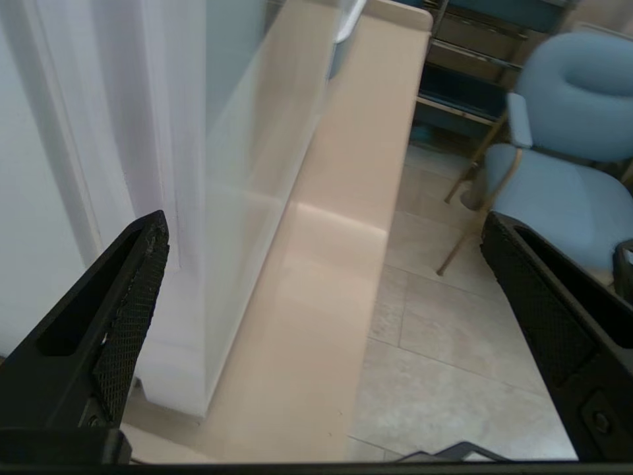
How far is the blue chair located at (579, 132) away from pixel (69, 194)? Tell me briefly. Answer: 1.71 m
Quick check: how far is pixel (581, 64) from pixel (460, 157)? Tell me briefly. Answer: Close to 0.88 m.
I want the one farther from the camera, pixel (460, 157) or pixel (603, 136). Tell me briefly. Answer: Pixel (460, 157) is farther.
How much distance lies between pixel (428, 101) and pixel (603, 136), point to point? Tell me briefly. Answer: Best guess: 0.80 m.
What's the straight distance from pixel (470, 50) over to pixel (593, 93)? Tell me briefly. Answer: It's about 0.75 m.
The blue chair located at (579, 132) or pixel (69, 194), farther from camera? Tell me briefly. Answer: That would be the blue chair located at (579, 132).
How much distance separates the camera from pixel (470, 50)? Tell me briefly. Answer: 2.03 m from the camera.
Work out how far pixel (593, 93) is from the camera's viewpoint. Tell me briefly. Answer: 1.43 m or so.
